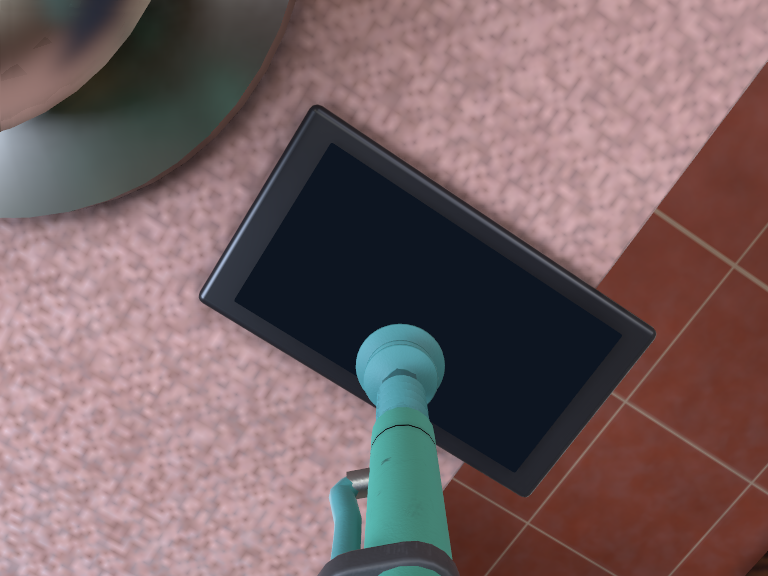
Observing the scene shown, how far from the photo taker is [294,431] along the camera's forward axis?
0.959 feet

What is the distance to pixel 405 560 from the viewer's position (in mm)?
110

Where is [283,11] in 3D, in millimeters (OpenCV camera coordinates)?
(-39, -106, 238)

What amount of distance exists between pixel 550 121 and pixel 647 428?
3.361 ft

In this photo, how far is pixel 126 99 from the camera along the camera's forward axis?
0.240m

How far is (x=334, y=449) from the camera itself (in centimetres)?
29.4

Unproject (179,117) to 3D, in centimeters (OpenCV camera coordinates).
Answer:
(-8.1, -6.7, 24.5)

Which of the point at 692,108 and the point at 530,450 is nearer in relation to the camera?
the point at 692,108

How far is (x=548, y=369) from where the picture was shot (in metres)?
0.273

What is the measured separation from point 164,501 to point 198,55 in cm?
20.7

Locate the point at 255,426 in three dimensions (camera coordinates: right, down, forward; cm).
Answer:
(-6.1, 6.5, 29.2)

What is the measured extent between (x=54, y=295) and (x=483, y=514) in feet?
3.462

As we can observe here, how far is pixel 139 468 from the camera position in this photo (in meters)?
0.298

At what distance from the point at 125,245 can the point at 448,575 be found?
0.216m

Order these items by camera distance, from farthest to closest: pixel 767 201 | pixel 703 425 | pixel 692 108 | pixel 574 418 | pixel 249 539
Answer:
pixel 703 425 > pixel 767 201 > pixel 249 539 > pixel 574 418 > pixel 692 108

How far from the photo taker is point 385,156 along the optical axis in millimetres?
254

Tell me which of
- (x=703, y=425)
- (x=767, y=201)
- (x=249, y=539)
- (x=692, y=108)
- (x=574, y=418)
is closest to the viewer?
(x=692, y=108)

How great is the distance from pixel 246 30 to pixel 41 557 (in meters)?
0.272

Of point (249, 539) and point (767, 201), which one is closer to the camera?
point (249, 539)

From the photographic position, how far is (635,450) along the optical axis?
3.762 ft

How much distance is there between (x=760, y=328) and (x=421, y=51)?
1.071m

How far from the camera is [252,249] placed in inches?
10.38

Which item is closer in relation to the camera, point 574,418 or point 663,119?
point 663,119
